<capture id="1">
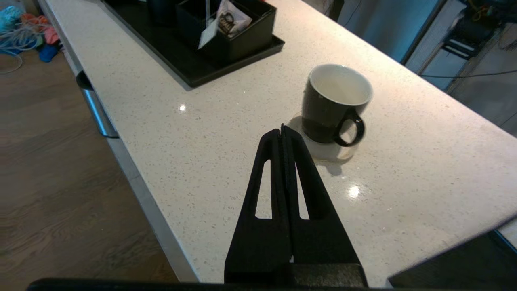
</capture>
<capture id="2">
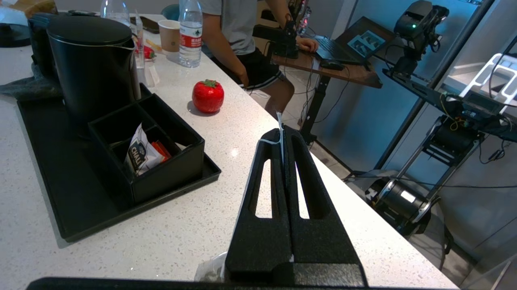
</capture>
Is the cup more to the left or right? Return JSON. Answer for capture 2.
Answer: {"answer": "left"}
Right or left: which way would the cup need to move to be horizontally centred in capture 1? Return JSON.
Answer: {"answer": "left"}
